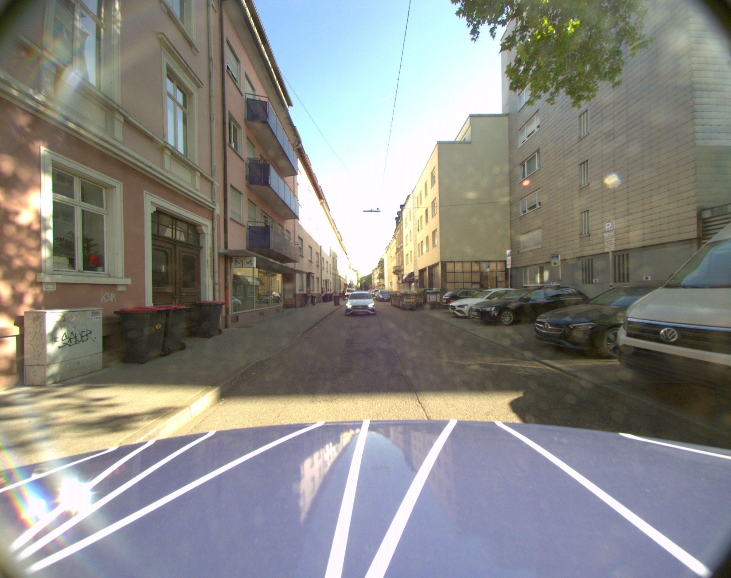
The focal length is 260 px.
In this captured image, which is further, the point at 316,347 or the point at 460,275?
the point at 460,275

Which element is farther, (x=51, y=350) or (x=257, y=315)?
(x=257, y=315)

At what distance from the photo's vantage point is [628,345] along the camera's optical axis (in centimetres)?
368

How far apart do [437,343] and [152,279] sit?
309 inches

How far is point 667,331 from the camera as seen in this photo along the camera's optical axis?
3223mm

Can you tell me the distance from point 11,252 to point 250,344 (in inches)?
191

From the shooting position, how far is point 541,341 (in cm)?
613

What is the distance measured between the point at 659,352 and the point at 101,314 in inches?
354

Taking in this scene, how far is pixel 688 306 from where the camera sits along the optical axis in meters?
3.35

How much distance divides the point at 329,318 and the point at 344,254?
52214mm

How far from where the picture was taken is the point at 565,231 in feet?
51.9

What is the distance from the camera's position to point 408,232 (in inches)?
1457

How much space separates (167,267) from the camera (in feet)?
27.1

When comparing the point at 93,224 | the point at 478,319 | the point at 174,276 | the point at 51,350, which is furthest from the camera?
the point at 478,319

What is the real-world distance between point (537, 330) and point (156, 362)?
858 cm

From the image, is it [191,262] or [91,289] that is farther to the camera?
[191,262]

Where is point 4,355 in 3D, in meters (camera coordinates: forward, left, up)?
(3.55, 5.01, -0.88)

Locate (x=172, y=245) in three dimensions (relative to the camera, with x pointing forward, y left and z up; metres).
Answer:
(6.88, 5.21, 1.25)

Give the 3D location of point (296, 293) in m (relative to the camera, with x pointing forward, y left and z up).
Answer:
(18.68, 5.11, -0.12)

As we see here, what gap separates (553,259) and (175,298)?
18.7m

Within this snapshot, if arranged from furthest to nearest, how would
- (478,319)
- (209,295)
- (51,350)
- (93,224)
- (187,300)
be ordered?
(478,319) > (209,295) > (187,300) > (93,224) > (51,350)

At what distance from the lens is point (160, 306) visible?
6613 millimetres

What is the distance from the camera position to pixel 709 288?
3554 mm
